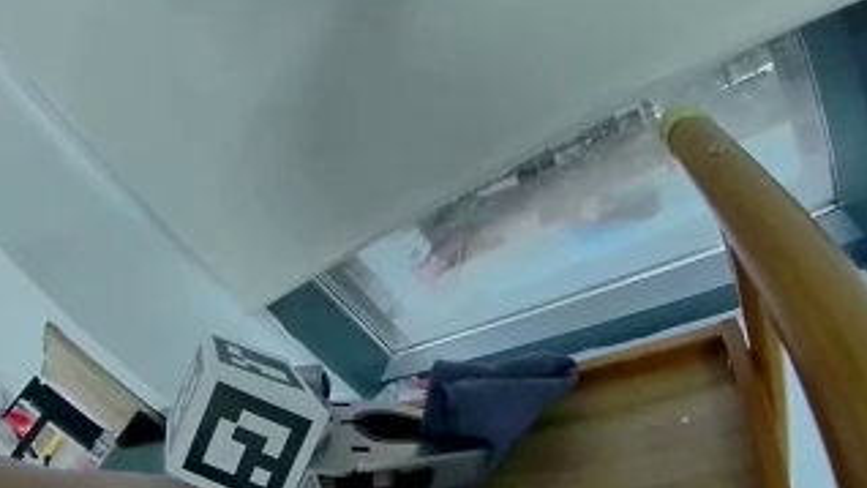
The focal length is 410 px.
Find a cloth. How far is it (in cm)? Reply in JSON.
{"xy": [481, 402], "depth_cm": 26.3}
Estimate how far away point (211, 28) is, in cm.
37.8
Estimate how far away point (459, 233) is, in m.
1.004
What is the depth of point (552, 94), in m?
0.324
